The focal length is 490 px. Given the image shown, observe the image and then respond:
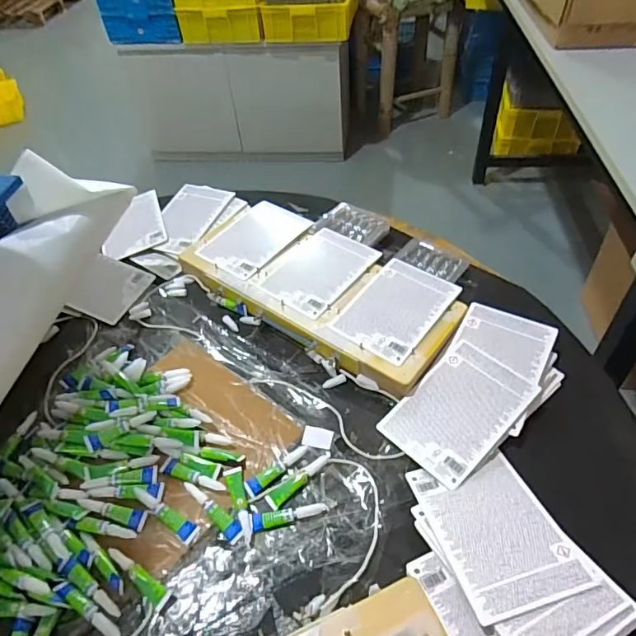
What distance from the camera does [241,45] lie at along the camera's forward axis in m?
2.146

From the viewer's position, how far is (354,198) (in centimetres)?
228.5

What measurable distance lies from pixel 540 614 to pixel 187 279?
627 millimetres

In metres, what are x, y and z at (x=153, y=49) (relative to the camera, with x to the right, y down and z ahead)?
(-0.739, -1.206, 2.206)

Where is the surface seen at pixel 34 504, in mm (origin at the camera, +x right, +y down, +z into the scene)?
(-308, 202, 532)

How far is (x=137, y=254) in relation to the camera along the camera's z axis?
83.8 cm

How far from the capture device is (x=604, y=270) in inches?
60.18

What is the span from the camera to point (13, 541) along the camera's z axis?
50.2 cm

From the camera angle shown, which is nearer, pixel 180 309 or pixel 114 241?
pixel 180 309

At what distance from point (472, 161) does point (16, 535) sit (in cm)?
236.7

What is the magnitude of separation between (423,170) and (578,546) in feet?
6.999

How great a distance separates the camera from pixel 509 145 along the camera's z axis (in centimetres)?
237.8

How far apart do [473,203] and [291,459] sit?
194.8 cm

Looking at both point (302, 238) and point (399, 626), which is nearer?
point (399, 626)

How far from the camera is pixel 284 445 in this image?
23.06 inches

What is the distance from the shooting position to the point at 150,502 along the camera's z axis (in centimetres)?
52.3

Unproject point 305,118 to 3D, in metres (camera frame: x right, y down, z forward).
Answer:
(-0.061, -0.950, 2.332)

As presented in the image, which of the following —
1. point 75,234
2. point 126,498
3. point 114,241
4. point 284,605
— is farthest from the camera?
point 114,241

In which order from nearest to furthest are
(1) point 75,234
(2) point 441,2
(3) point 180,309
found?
(1) point 75,234
(3) point 180,309
(2) point 441,2

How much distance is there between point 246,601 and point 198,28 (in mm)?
2287

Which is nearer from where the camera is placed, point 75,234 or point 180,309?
point 75,234

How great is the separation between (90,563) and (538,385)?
0.531 meters

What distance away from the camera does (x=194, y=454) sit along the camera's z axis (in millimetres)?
569
